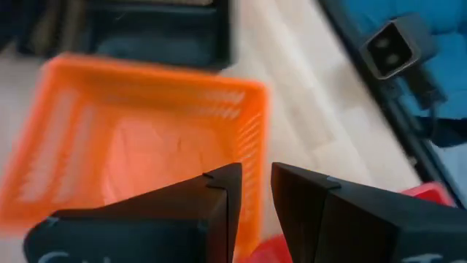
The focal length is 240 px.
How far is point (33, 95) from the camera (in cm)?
19.8
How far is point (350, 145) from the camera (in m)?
0.226
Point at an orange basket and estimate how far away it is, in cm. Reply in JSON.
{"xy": [139, 125], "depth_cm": 20.3}
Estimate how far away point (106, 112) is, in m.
0.201
